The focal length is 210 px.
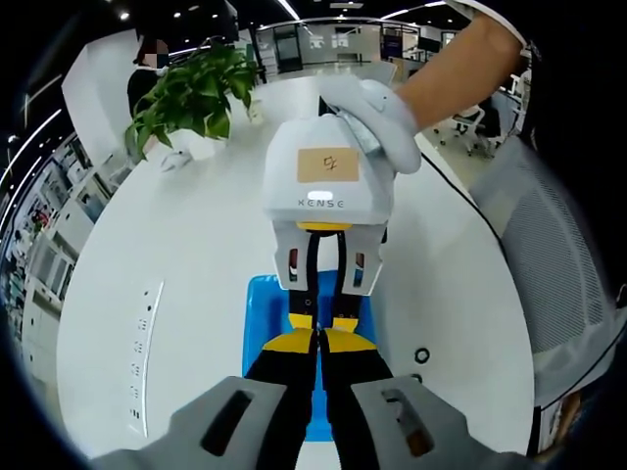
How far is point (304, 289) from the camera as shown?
0.537ft

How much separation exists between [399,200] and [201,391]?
41.5 centimetres

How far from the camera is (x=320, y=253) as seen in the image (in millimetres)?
286

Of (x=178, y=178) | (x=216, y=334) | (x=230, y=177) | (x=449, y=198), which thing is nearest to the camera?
(x=216, y=334)

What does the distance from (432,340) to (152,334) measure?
39.3 centimetres

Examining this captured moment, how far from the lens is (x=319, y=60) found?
3.985 metres

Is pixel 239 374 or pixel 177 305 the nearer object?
pixel 239 374

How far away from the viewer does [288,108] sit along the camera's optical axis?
0.705 metres

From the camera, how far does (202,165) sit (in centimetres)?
49.5

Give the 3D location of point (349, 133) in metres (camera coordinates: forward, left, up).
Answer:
(0.085, -0.014, 0.046)

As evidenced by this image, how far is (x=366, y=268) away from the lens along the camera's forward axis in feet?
0.509

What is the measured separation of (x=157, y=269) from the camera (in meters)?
0.291

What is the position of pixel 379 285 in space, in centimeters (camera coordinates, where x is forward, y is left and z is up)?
(24.7, -7.7, -6.2)

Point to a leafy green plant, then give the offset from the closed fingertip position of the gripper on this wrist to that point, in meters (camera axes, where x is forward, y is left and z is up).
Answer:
(191, 93), offset (0.193, 0.281, 0.370)

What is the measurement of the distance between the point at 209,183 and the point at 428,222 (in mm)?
465

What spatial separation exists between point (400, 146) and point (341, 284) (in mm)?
114

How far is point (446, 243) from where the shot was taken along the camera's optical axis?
272mm

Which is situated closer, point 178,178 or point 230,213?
point 230,213
